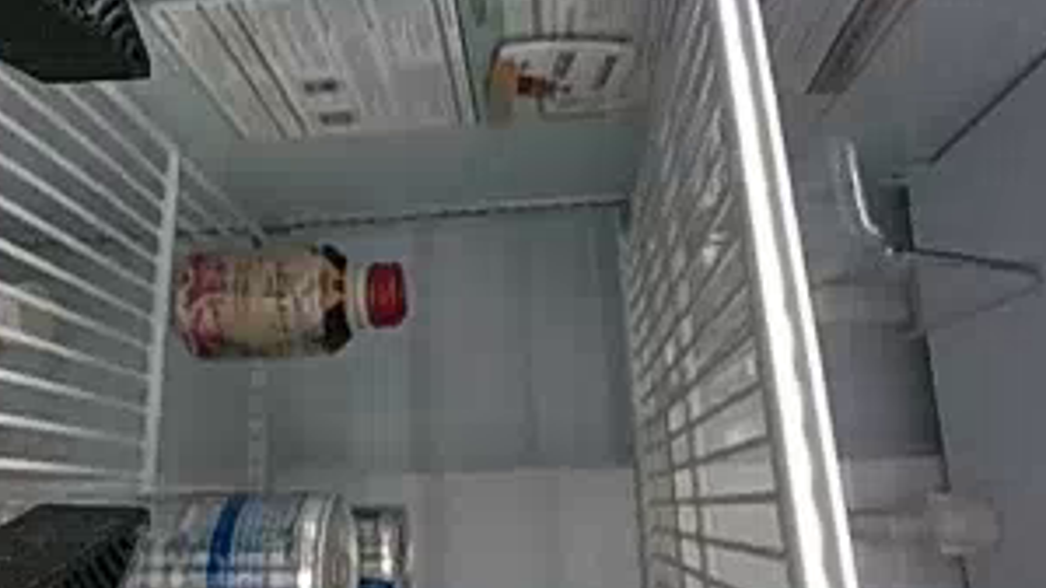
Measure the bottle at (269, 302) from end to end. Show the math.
True span ≈ 13.3 cm
Endpoints: (172, 307), (406, 295)
Apparent span = sqrt((406 - 172)^2 + (307 - 295)^2) = 234 px
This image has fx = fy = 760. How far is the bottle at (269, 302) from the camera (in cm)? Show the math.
Depth = focal length * true span / apparent span = 760 * 13.3 / 234 = 43.2 cm
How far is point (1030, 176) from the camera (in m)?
0.406
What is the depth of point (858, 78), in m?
0.404
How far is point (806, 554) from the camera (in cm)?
19.4
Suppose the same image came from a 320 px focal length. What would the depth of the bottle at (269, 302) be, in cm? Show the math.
Depth = focal length * true span / apparent span = 320 * 13.3 / 234 = 18.2 cm
